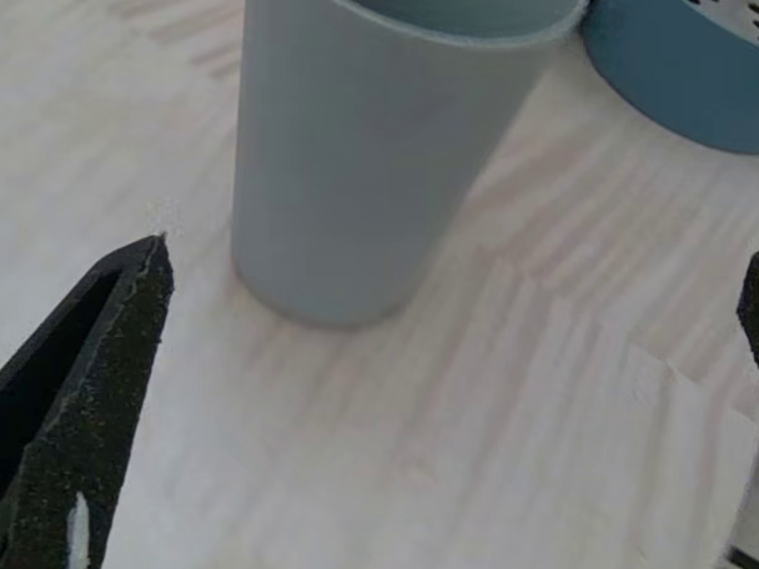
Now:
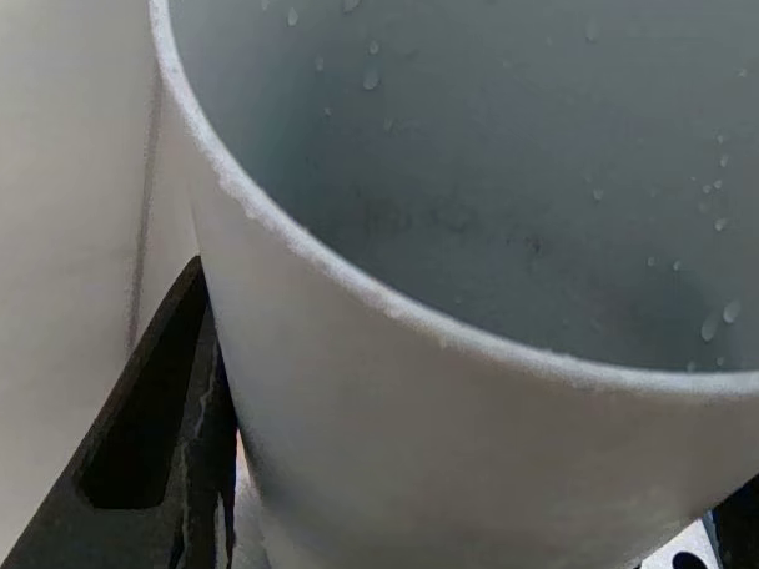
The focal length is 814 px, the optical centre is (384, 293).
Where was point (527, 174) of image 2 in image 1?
out of view
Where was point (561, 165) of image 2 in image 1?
out of view
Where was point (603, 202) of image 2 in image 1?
out of view
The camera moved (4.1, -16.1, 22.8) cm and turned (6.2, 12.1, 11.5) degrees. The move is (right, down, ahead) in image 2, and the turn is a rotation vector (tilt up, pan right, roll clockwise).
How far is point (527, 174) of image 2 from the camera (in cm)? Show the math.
Match in image 1: out of view, so can't triangulate
Depth: about 12.8 cm
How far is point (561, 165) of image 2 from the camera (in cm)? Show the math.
Match in image 1: out of view, so can't triangulate
Depth: about 12.4 cm
